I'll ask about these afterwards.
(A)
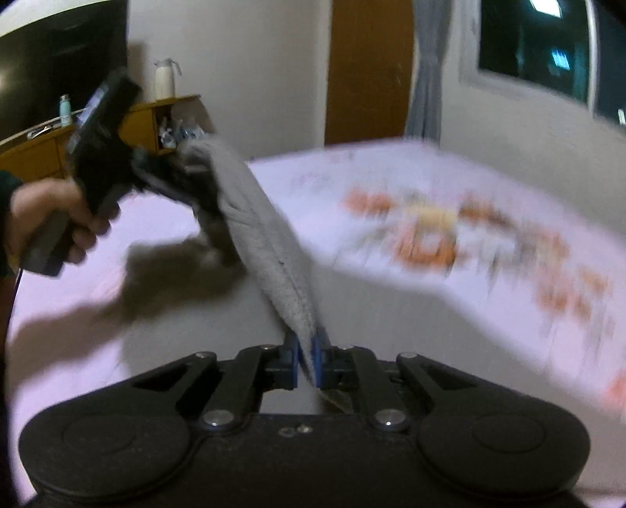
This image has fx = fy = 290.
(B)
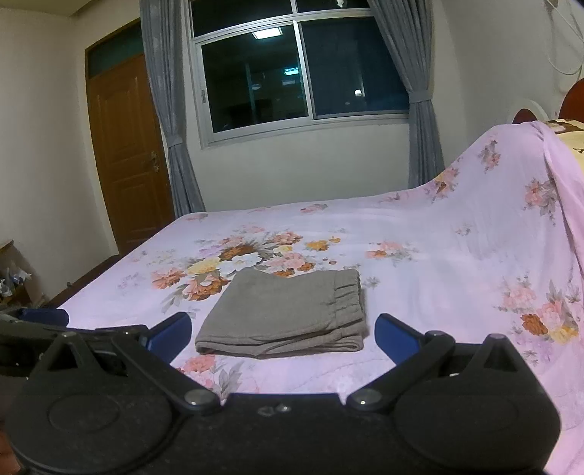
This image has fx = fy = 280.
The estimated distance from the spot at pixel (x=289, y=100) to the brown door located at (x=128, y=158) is 1506 millimeters.
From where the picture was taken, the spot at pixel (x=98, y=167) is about 2262 millimeters away.
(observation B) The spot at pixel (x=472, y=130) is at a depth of 1715 millimeters.
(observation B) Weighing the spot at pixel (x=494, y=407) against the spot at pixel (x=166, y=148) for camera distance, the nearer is the spot at pixel (x=494, y=407).
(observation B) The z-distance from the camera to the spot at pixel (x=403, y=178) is 2019 millimeters.
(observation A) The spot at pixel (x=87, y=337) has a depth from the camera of 237 millimeters.
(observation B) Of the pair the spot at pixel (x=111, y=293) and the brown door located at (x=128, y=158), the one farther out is the brown door located at (x=128, y=158).
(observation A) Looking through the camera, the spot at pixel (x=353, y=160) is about 751 millimeters away.
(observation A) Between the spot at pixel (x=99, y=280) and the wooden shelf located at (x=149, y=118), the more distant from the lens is the wooden shelf located at (x=149, y=118).
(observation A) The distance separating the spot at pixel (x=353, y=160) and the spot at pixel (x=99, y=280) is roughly 667 millimeters.
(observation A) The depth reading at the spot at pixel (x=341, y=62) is 2000 millimeters.
